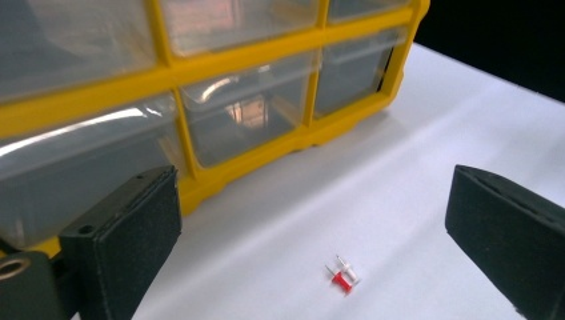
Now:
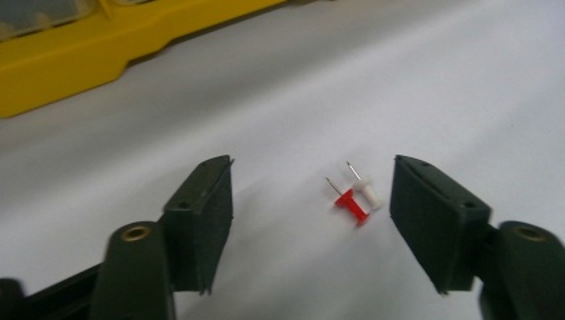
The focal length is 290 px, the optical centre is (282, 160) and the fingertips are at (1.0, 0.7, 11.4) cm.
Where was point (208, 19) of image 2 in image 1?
[247, 170]
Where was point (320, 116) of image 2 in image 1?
[317, 226]
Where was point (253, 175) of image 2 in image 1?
[280, 267]
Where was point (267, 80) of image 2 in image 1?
[282, 205]
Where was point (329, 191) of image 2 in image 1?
[327, 274]
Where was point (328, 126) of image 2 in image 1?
[323, 231]
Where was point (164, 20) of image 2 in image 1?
[224, 176]
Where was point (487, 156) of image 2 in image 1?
[420, 244]
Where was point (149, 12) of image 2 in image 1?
[216, 173]
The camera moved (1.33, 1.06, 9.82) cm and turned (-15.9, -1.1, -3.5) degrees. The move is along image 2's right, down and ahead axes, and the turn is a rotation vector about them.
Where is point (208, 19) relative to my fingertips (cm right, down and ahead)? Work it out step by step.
In image 1: (247, 170)
Lens distortion: small
Without the rotation = (247, 170) rotated by (15.9, 1.1, 3.5) degrees = (254, 86)
Disparity in y = 86 − 19 = 67 px
Pixels from centre = 86 − 160 = -74 px
Depth = (focal length × move down − pixels from centre × move ahead) ÷ disparity = (290 × 1.06 − (-74) × 9.82) ÷ 67 = (307.4 − (-726.68)) ÷ 67 = 1034.08 ÷ 67 = 15.4 cm
Right of the camera = (x − centre x) × depth ÷ focal length = (208 − 282) × 15.4 ÷ 290 = -3.9 cm
Down from the camera = (y − centre y) × depth ÷ focal length = (19 − 160) × 15.4 ÷ 290 = -7.5 cm
From the fingertips = (right, down, depth) − fingertips = (-3.9, -7.5, 15.4) − (1.0, 0.7, 11.4) = (-4.9, -8.2, 4.0) cm
Is that point where the fingertips would close? no
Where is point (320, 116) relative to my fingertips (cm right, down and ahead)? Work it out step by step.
In image 1: (317, 226)
Lens distortion: small
Without the rotation = (317, 226) rotated by (15.9, 1.1, 3.5) degrees = (320, 147)
Disparity in y = 147 − 116 = 31 px
Pixels from centre = 147 − 160 = -13 px
Depth = (focal length × move down − pixels from centre × move ahead) ÷ disparity = (290 × 1.06 − (-13) × 9.82) ÷ 31 = (307.4 − (-127.66)) ÷ 31 = 435.06 ÷ 31 = 14.0 cm
Right of the camera = (x − centre x) × depth ÷ focal length = (320 − 282) × 14.0 ÷ 290 = 1.8 cm
Down from the camera = (y − centre y) × depth ÷ focal length = (116 − 160) × 14.0 ÷ 290 = -2.1 cm
From the fingertips = (right, down, depth) − fingertips = (1.8, -2.1, 14.0) − (1.0, 0.7, 11.4) = (0.8, -2.8, 2.6) cm
Is that point where the fingertips would close? no
